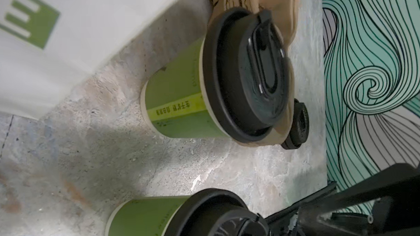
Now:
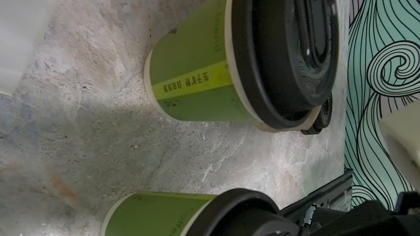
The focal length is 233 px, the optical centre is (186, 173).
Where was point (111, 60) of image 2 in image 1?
[114, 91]
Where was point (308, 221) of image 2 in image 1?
[291, 228]
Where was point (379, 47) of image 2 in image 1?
[352, 71]
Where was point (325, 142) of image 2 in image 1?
[306, 157]
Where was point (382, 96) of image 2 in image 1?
[358, 114]
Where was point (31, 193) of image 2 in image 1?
[49, 196]
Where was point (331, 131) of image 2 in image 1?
[311, 146]
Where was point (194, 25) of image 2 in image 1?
[178, 66]
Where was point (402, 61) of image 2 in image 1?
[372, 83]
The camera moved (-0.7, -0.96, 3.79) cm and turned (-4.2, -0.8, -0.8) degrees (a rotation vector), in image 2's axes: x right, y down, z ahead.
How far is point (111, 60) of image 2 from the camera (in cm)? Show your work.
Match in image 1: (114, 91)
Lens distortion: small, but non-square pixels can throw off triangulation
Depth ~ 17.3 cm
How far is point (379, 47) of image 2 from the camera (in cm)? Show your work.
Match in image 1: (352, 71)
Lens distortion: small, but non-square pixels can throw off triangulation
Depth ~ 55.5 cm
